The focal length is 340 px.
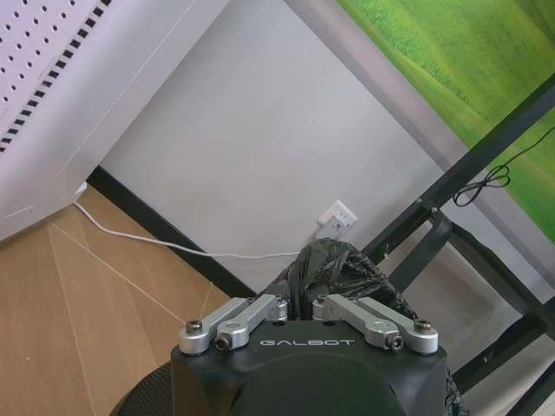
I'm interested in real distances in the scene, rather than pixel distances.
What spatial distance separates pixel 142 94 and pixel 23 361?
1.465ft

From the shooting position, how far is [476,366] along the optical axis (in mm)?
1016

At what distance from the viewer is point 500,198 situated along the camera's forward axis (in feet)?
3.20

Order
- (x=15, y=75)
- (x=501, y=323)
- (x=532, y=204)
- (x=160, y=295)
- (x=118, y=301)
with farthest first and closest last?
(x=501, y=323), (x=532, y=204), (x=160, y=295), (x=118, y=301), (x=15, y=75)

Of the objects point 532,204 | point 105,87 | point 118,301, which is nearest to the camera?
point 105,87

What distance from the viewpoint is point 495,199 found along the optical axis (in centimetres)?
97.7

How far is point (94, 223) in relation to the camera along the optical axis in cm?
83.8

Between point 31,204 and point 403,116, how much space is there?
84.4cm

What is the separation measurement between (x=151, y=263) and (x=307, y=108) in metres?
0.57

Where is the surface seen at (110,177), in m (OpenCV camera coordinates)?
(-0.461, -0.100, 0.934)

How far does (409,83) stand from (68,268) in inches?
35.42

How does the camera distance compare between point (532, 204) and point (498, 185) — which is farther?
point (532, 204)

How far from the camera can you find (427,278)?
1048 millimetres

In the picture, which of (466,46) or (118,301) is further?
(466,46)

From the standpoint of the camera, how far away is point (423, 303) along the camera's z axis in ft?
3.53

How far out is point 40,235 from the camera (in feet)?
2.24

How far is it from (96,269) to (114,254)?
0.09 metres

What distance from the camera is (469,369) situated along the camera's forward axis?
1.02 meters

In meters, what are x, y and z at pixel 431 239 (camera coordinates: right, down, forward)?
(0.323, 0.055, 0.724)

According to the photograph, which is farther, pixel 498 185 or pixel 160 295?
pixel 498 185

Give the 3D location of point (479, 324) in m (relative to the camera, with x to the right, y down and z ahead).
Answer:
(0.648, 0.360, 1.103)

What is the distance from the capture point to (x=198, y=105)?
890mm

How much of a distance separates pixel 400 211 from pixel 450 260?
9.10 inches
